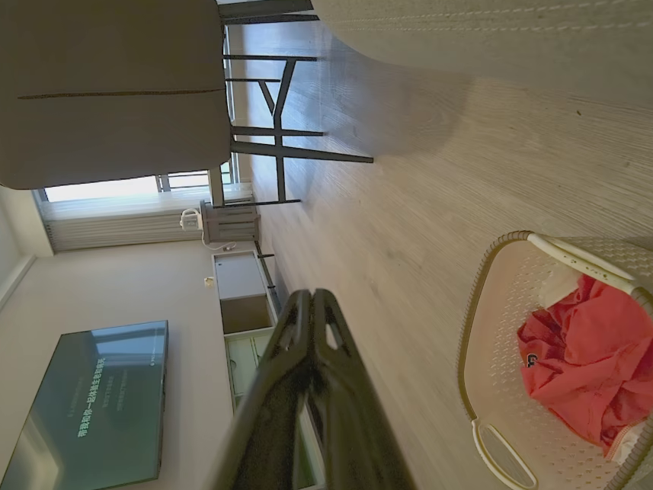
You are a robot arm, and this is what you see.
which of the point at (520, 11) and the wall television at (90, 408) does the camera see from farther away
Answer in a sentence.
Answer: In terms of distance to the camera, between the point at (520, 11) and the wall television at (90, 408) the larger belongs to the wall television at (90, 408).
Could you estimate how much farther the point at (305, 264) is from the camera than the point at (328, 12) (m)? Answer in a sentence.
Answer: The difference in camera distance, the point at (305, 264) minus the point at (328, 12), is 1.77 m.
Find the distance between the point at (155, 401) and the camera. (Unit: m) Answer in a sentence.
Answer: The range from the camera to the point at (155, 401) is 2.09 m.
I want the depth gap: how far behind the point at (232, 383) is the point at (30, 321) (m)? Answer in a sentence.
Answer: From the viewpoint, the point at (30, 321) is farther than the point at (232, 383) by approximately 0.74 m.
Guess how far the point at (1, 141) is from the lens. (Unit: m) Tell me briefly.
Answer: The depth of the point at (1, 141) is 0.73 m.
